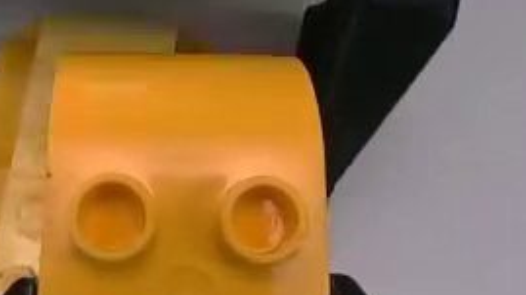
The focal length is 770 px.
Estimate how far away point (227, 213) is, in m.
0.08
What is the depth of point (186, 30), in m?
0.22
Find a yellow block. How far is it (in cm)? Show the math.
Pixel: (182, 266)
Endpoints: (40, 282), (327, 282)
Size in pixels = 327 - 40 = 287 px
Real size ~ 3.1 cm
Distance = focal length * real size / size in pixels = 770 * 3.1 / 287 = 8.3 cm
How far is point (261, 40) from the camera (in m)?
0.22
